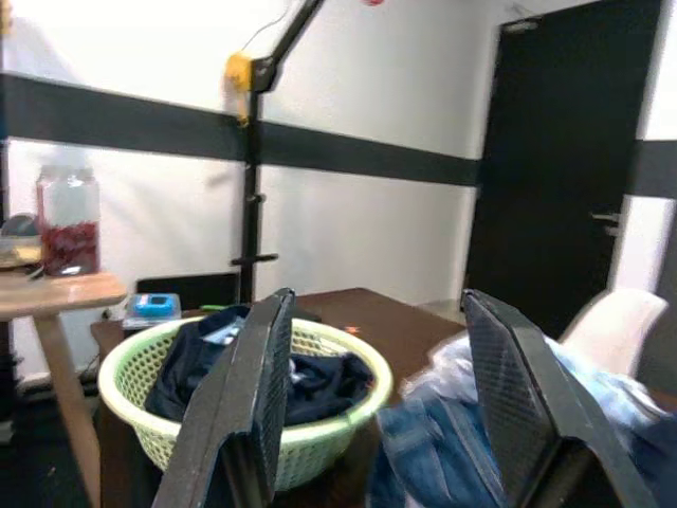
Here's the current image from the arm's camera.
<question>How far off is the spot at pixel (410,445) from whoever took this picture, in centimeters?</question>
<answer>33.3</answer>
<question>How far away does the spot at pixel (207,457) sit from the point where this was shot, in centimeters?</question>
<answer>6.5</answer>
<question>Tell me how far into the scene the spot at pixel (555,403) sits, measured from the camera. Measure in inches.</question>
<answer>2.8</answer>
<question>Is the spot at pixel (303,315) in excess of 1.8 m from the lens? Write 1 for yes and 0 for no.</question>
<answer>0</answer>
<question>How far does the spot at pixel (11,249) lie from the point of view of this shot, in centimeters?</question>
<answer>88.9</answer>
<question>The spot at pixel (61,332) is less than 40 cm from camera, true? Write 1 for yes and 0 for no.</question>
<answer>0</answer>
